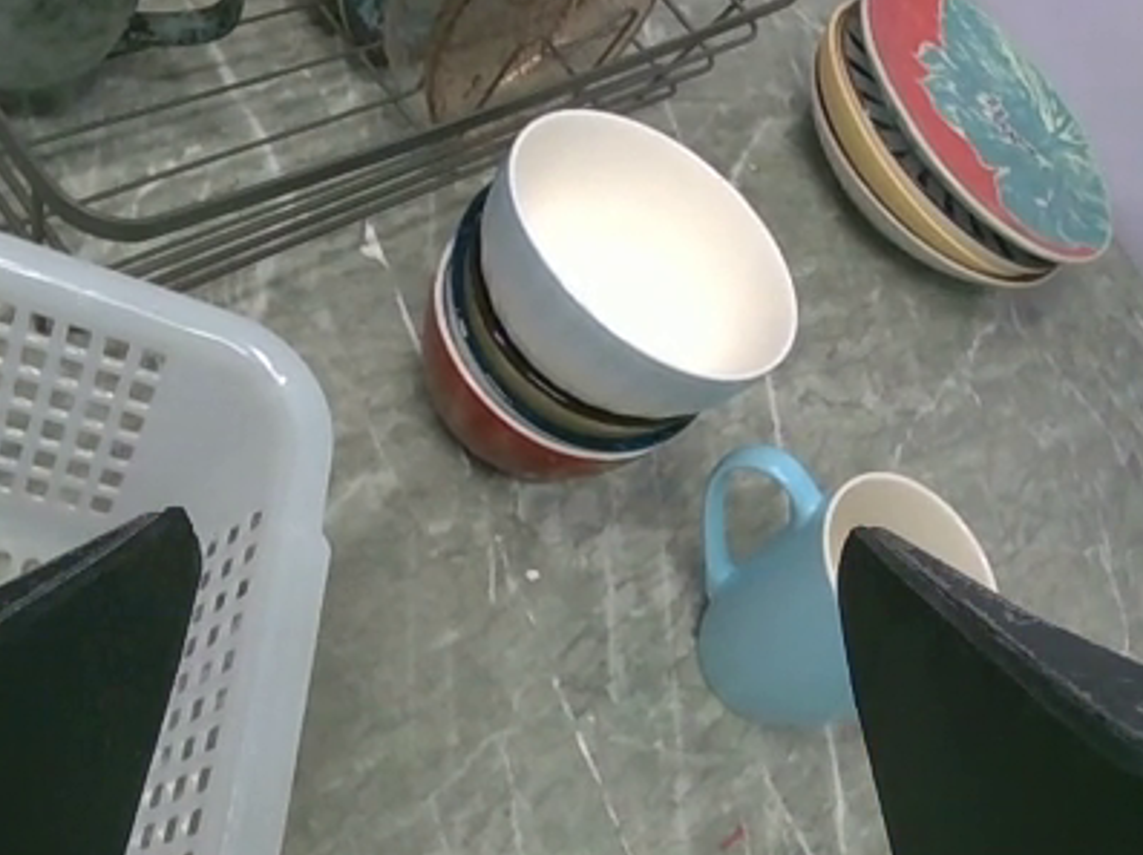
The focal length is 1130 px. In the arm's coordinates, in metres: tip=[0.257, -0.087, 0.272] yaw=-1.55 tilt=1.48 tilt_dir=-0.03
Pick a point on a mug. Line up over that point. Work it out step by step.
Mug: pixel (770, 640)
Spot straight below the gripper: (241, 812)
Offset right in the image ≈ 0.198 m
Offset up in the image ≈ 0.100 m
Image right, in the arm's axes = (cos(yaw), sin(yaw)) = (cos(-1.55), sin(-1.55)) = (0.021, -1.000)
Image up, in the arm's axes = (-sin(yaw), cos(yaw)) = (1.000, 0.021)
Move = offset right * image right + offset up * image up = 0.198 * (0.021, -1.000) + 0.100 * (1.000, 0.021) = (0.104, -0.196) m
Target = tip + move = (0.257, -0.087) + (0.104, -0.196) = (0.361, -0.283) m
Length of the move = sqrt(0.104^2 + (-0.196)^2) = 0.222 m
Lined up already (within 0.02 m)? 0.222 >= 0.02, so no
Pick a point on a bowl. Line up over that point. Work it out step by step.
Bowl: pixel (634, 277)
Spot straight below the gripper: (241, 812)
Offset right in the image ≈ 0.111 m
Offset up in the image ≈ 0.207 m
Image right, in the arm's axes = (cos(yaw), sin(yaw)) = (cos(-1.55), sin(-1.55)) = (0.021, -1.000)
Image up, in the arm's axes = (-sin(yaw), cos(yaw)) = (1.000, 0.021)
Move = offset right * image right + offset up * image up = 0.111 * (0.021, -1.000) + 0.207 * (1.000, 0.021) = (0.209, -0.107) m
Target = tip + move = (0.257, -0.087) + (0.209, -0.107) = (0.466, -0.194) m
Length of the move = sqrt(0.209^2 + (-0.107)^2) = 0.235 m
Lined up already (within 0.02 m)? 0.235 >= 0.02, so no
